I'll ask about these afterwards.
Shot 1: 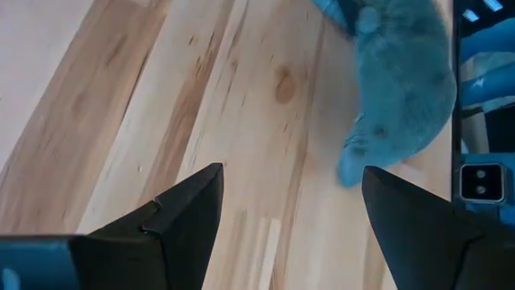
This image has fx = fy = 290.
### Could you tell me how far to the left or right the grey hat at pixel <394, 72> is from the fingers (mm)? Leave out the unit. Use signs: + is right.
72

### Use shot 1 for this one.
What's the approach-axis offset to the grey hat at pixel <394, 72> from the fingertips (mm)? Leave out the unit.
105

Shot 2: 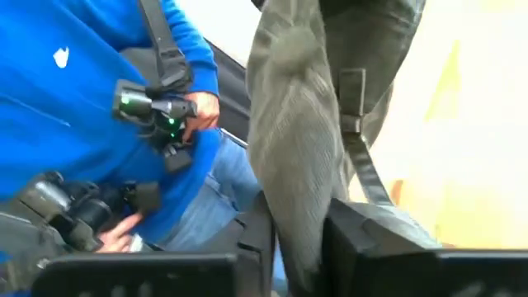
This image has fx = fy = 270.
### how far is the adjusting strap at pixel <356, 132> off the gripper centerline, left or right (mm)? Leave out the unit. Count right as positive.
46

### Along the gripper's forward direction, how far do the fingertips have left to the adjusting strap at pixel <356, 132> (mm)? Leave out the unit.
66

